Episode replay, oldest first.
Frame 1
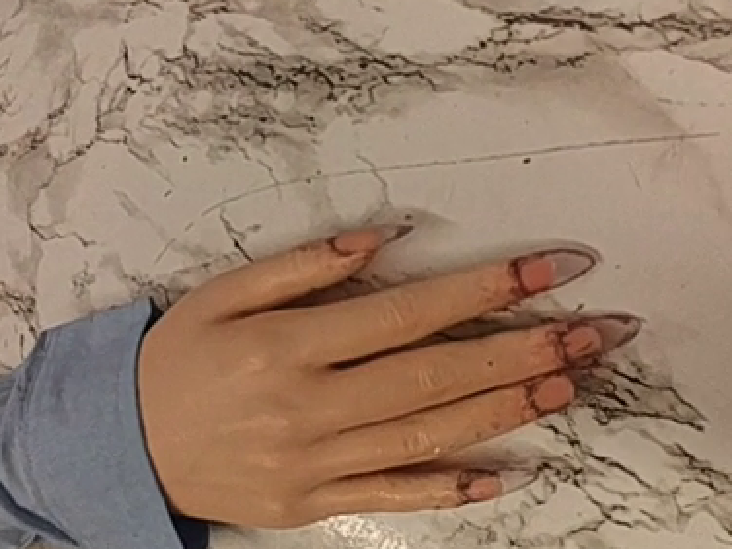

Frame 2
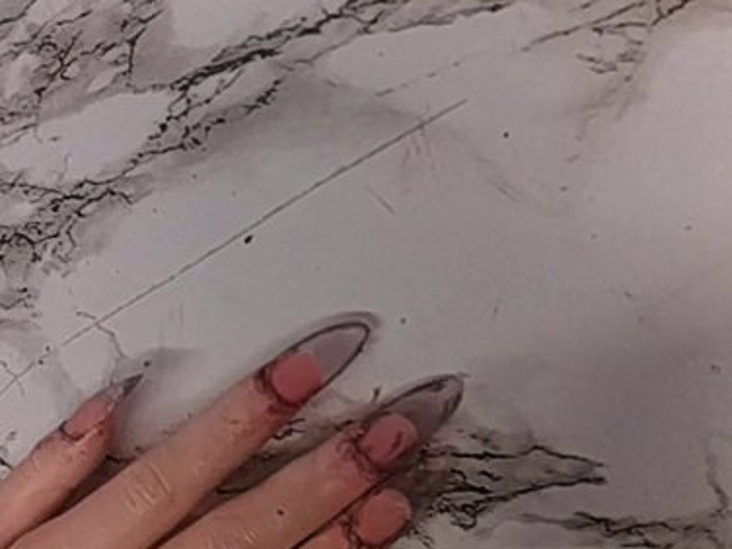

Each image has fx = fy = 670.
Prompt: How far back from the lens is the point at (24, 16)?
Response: 213 millimeters

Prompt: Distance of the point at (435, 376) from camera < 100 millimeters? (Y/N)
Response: N

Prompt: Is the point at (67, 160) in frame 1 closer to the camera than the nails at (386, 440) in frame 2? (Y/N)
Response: N

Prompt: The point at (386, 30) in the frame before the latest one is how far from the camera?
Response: 235 millimeters

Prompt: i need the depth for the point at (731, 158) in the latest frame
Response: 126 millimeters

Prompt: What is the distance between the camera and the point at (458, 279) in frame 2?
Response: 143 millimeters

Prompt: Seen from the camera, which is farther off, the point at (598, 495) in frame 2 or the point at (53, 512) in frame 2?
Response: the point at (53, 512) in frame 2

